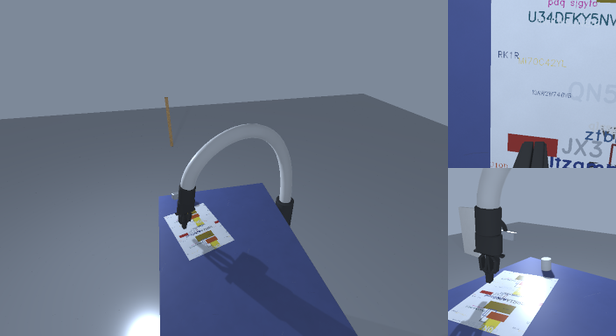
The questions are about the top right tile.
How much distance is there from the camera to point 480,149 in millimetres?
169

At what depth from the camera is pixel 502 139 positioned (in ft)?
0.534

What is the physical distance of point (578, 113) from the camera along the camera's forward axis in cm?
14.7

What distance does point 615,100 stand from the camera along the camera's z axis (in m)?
0.140

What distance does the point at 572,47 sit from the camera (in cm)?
14.1

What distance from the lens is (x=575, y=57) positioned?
141mm
